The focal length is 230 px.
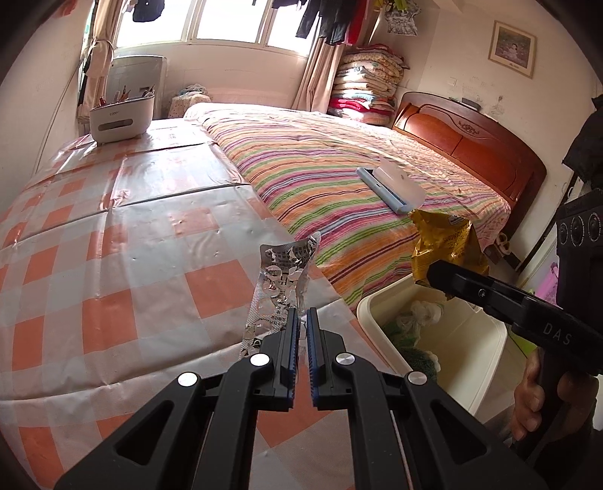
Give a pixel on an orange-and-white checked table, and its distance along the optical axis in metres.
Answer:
(113, 245), 0.198 metres

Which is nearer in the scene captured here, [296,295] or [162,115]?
[296,295]

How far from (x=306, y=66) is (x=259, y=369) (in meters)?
3.075

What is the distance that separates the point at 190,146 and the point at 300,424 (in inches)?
22.09

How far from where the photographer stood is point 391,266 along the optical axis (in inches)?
12.64

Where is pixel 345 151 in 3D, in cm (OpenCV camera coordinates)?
(13.2, -31.5, 64.0)

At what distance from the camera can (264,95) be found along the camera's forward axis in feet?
7.191

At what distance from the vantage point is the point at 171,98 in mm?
1669

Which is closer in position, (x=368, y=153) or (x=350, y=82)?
(x=368, y=153)

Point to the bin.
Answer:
(486, 373)

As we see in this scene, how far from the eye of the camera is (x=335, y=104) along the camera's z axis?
2.302m

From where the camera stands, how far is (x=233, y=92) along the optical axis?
1994mm

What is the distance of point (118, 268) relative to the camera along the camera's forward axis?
0.180 metres

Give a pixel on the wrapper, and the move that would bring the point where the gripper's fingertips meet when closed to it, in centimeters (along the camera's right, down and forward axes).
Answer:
(445, 245), offset (9.6, -4.2, 0.2)

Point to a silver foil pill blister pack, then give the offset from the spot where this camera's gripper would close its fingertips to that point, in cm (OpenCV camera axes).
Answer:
(281,279), offset (-1.2, -2.0, 1.5)

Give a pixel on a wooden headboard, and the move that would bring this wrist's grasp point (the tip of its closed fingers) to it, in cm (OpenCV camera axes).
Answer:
(471,143), offset (154.7, -105.3, 136.2)

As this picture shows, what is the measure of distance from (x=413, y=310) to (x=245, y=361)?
313mm

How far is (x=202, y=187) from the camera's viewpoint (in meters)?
0.325

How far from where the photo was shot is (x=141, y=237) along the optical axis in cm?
21.9

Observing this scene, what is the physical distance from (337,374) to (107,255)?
25.2cm

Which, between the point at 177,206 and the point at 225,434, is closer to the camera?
the point at 225,434

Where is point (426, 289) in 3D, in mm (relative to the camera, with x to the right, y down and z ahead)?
(196, 53, 323)

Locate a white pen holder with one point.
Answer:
(121, 117)
